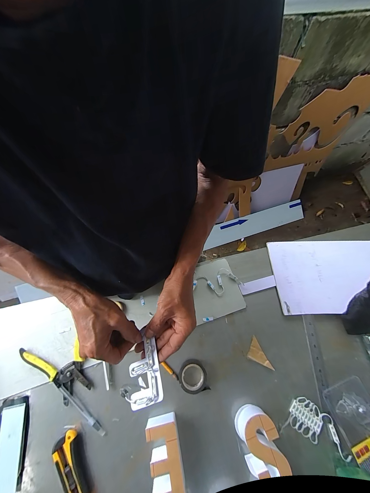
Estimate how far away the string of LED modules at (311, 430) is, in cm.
39.2
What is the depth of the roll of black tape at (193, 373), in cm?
40.9
